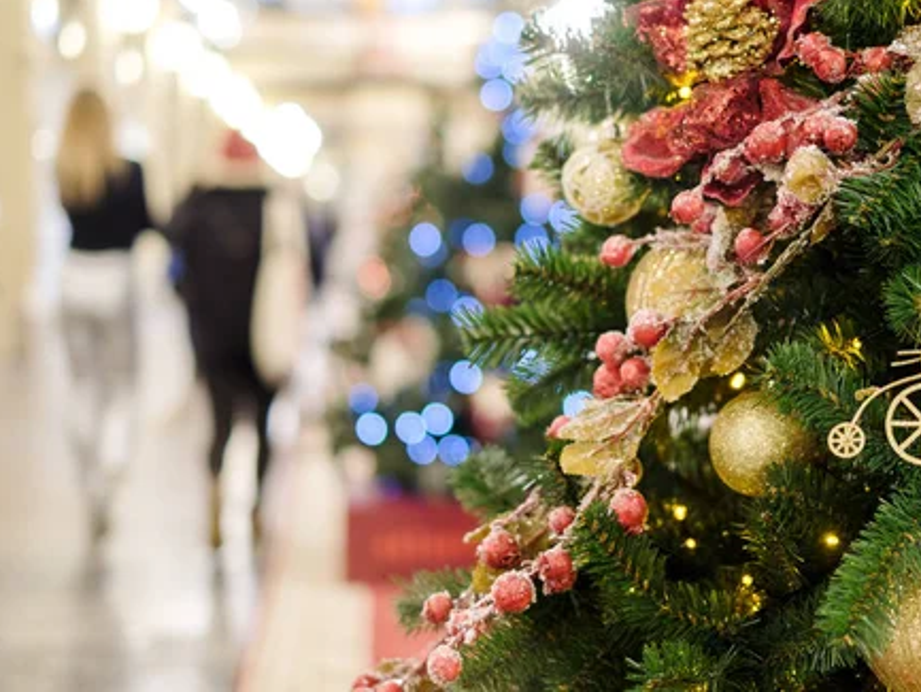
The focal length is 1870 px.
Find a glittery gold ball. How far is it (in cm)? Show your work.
Pixel: (754, 441)
Opposite edges: (717, 471), (790, 418)
Apparent size = sqrt((790 - 717)^2 + (471 - 418)^2) = 90 px
True size: about 6.6 cm
Depth = focal length * true size / apparent size = 1870 * 6.6 / 90 = 137.1 cm
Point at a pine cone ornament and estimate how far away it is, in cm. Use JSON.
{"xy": [728, 33], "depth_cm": 139.8}
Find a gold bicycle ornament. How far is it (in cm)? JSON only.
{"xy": [911, 418], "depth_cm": 131.5}
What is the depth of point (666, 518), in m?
1.530
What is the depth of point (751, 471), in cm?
136.8
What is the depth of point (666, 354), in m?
1.327
